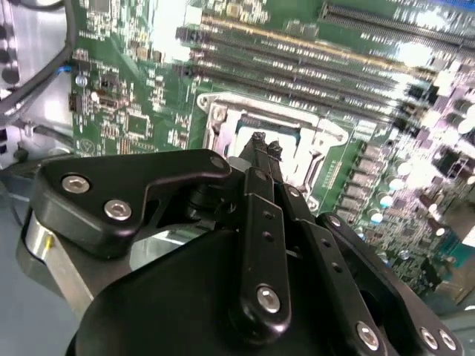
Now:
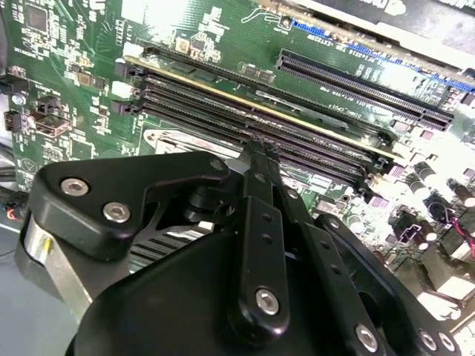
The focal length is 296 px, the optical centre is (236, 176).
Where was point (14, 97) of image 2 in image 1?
[77, 79]
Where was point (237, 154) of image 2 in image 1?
[286, 109]
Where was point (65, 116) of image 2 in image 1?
[123, 92]
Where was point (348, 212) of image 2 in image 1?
[393, 157]
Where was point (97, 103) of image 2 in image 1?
[153, 75]
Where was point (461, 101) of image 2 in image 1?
out of view
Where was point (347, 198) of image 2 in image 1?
[391, 143]
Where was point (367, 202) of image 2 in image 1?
[415, 137]
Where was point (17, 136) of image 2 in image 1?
[77, 117]
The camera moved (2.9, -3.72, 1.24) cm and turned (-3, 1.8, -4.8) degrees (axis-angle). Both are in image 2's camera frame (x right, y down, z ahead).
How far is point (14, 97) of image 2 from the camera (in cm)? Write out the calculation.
Same point in image 1: (77, 79)
Lens distortion: small
With the camera's turn undone = (77, 79) rotated by (3, -1.8, 4.8) degrees = (71, 46)
Parallax in x = 71 - 14 = 57 px
Pixels from centre = 71 - 236 = -165 px
Depth = (focal length × move right - pixels from centre × move ahead) / parallax = (296 × 2.9 - (-165) × 1.24) / 57 = (858.4 - (-204.6)) / 57 = 1063 / 57 = 18.6 cm
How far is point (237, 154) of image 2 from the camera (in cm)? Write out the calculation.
Same point in image 1: (286, 109)
Lens distortion: small
With the camera's turn undone = (286, 109) rotated by (3, -1.8, 4.8) degrees = (283, 97)
Parallax in y = 97 - 154 = -57 px
Pixels from centre = 97 - 176 = -79 px
Depth = (focal length × move down - pixels from centre × move ahead) / parallax = (296 × (-3.72) - (-79) × 1.24) / (-57) = (-1101.12 - (-97.96)) / (-57) = -1003.16 / (-57) = 17.6 cm
